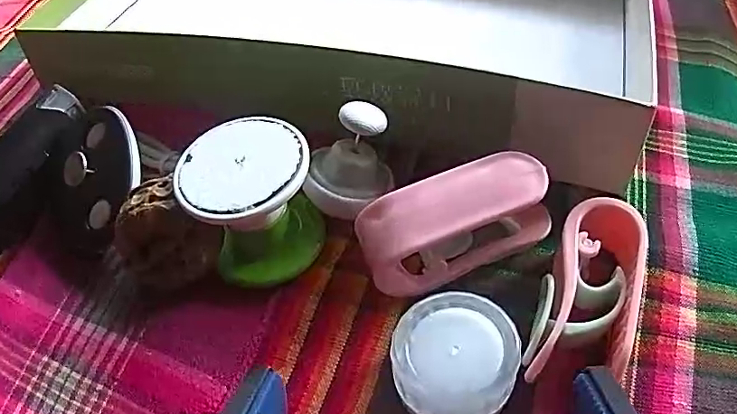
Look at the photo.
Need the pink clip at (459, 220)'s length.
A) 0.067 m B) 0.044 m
B
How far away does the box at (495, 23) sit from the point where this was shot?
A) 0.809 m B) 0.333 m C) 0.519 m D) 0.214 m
D
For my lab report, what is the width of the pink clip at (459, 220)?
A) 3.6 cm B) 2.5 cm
B
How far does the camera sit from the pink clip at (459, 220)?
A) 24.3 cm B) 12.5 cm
B
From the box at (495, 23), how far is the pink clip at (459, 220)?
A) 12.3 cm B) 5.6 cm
A
